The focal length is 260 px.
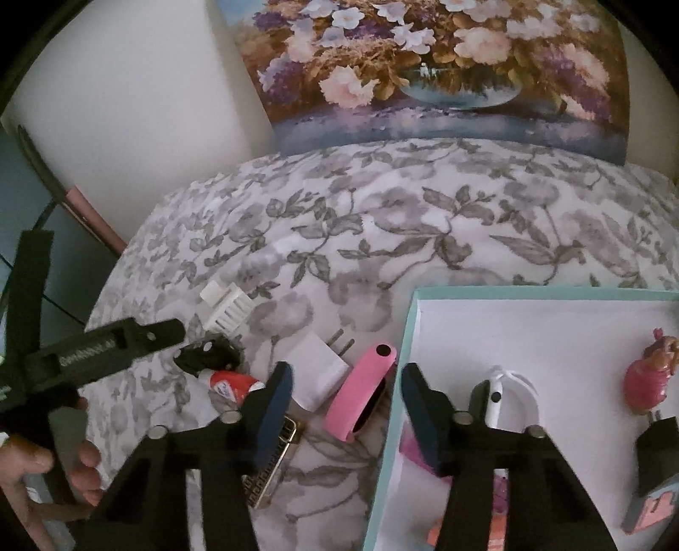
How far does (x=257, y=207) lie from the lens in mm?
343

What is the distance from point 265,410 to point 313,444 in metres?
0.105

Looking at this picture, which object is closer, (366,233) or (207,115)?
(366,233)

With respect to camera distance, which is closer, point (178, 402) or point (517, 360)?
point (517, 360)

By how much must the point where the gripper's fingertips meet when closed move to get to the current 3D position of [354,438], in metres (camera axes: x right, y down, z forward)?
(0.006, 0.056, 0.026)

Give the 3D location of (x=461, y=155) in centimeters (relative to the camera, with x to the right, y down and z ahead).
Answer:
(14.6, -17.9, 26.8)

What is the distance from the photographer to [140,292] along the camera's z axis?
0.359 m

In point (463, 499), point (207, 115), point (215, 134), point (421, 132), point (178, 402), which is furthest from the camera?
point (215, 134)

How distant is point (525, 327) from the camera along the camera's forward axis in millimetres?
150

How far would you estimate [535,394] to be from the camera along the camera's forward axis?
0.114m

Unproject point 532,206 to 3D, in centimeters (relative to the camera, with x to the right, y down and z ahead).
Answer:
(18.7, -9.2, 19.9)

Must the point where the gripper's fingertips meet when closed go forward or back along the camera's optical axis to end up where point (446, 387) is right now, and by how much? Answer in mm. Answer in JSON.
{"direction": "forward", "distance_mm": 23}

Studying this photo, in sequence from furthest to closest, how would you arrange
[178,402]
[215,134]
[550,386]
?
[215,134] > [178,402] > [550,386]

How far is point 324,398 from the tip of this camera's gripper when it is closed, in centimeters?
5.1

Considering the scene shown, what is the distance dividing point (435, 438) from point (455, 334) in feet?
0.369

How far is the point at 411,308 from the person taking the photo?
0.159 meters

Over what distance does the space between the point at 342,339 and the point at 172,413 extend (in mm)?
200

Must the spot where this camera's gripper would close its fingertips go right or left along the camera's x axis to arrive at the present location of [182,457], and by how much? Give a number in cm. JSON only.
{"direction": "left", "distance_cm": 5.2}

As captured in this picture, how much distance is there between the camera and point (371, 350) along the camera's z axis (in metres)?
0.141

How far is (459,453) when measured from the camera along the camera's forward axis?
0.199 ft

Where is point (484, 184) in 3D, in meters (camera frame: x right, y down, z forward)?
(0.150, -0.122, 0.232)

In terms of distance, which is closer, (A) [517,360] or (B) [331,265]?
(A) [517,360]

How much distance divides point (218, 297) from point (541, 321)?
0.282m

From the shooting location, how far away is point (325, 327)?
209 mm

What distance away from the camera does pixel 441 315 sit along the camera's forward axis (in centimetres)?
17.7

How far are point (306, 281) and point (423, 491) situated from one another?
19.6cm

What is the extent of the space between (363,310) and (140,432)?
0.301 metres
